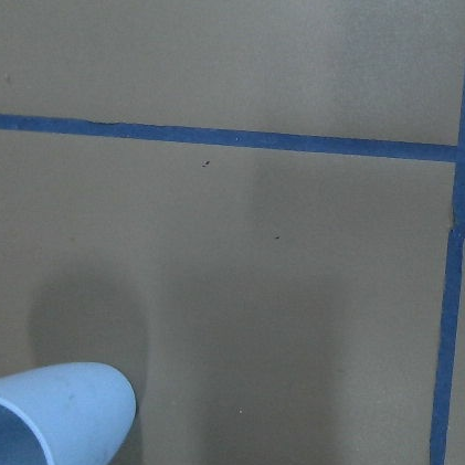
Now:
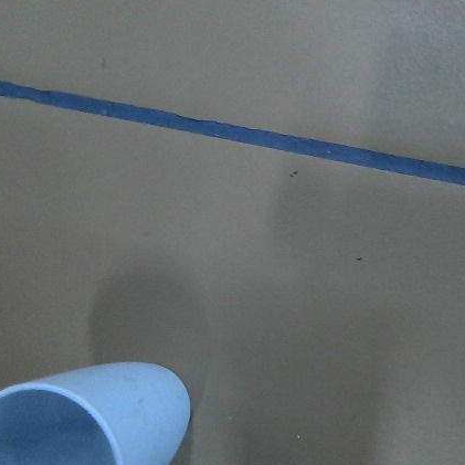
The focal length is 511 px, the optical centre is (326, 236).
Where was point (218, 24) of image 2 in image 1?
[115, 28]
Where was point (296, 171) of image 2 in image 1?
[208, 161]
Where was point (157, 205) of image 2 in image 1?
[79, 210]
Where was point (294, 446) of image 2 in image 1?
[238, 422]
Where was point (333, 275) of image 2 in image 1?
[255, 256]
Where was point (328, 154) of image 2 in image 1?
[236, 141]
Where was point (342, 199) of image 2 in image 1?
[255, 182]
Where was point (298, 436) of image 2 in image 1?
[241, 412]
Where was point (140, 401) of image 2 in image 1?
[73, 396]
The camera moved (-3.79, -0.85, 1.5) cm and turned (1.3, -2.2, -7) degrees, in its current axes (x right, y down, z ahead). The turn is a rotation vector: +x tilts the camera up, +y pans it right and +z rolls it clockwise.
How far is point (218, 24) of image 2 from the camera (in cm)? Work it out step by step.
Same point in image 1: (115, 28)
Lens distortion: small
Without the rotation = (115, 28) rotated by (-1.3, 2.2, 7) degrees = (165, 22)
Disparity in x = 165 - 218 = -53 px
Pixels from centre = 165 - 326 = -161 px
Depth = (focal length × move right - pixels from centre × move ahead) / disparity = (511 × (-3.79) - (-161) × 1.5) / (-53) = (-1936.69 - (-241.5)) / (-53) = -1695.19 / (-53) = 32.0 cm
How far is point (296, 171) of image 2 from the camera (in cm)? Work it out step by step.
Same point in image 1: (208, 161)
Lens distortion: small
Without the rotation = (208, 161) rotated by (-1.3, 2.2, 7) degrees = (238, 161)
Disparity in x = 238 - 296 = -58 px
Pixels from centre = 238 - 326 = -88 px
Depth = (focal length × move right - pixels from centre × move ahead) / disparity = (511 × (-3.79) - (-88) × 1.5) / (-58) = (-1936.69 - (-132)) / (-58) = -1804.69 / (-58) = 31.1 cm
